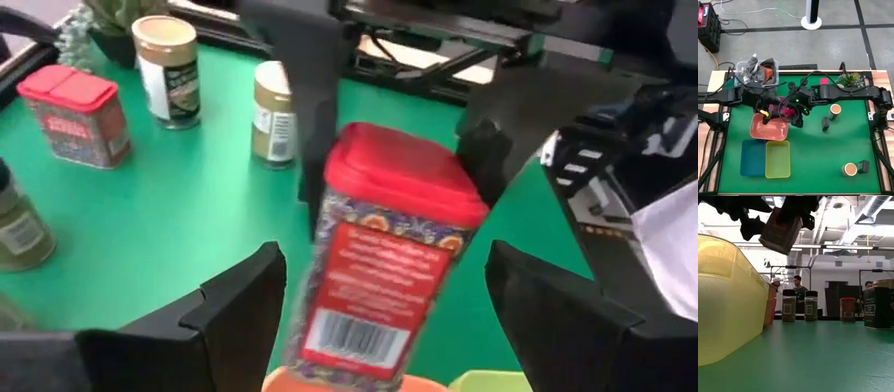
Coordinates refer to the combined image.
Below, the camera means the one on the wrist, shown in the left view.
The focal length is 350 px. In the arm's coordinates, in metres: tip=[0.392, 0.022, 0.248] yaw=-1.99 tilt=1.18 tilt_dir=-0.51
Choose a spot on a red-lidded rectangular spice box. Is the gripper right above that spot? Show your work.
Red-lidded rectangular spice box: at (384, 256)
Spot straight below the gripper: (384, 260)
Error right in the image ≈ -0.002 m
Error up in the image ≈ -0.004 m
Image right, in the arm's axes = (cos(yaw), sin(yaw)) = (cos(-1.99), sin(-1.99)) = (-0.407, -0.913)
Image up, in the arm's axes = (-sin(yaw), cos(yaw)) = (0.913, -0.407)
Move = error right × image right + error up × image up = -0.002 × (-0.407, -0.913) + (-0.004) × (0.913, -0.407) = (-0.003, 0.003) m
Target = tip + move = (0.392, 0.022) + (-0.003, 0.003) = (0.389, 0.025) m
Distance to move = √((-0.003)² + 0.003²) = 0.004 m
Lined up (within 0.02 m)? 0.004 < 0.02, so yes
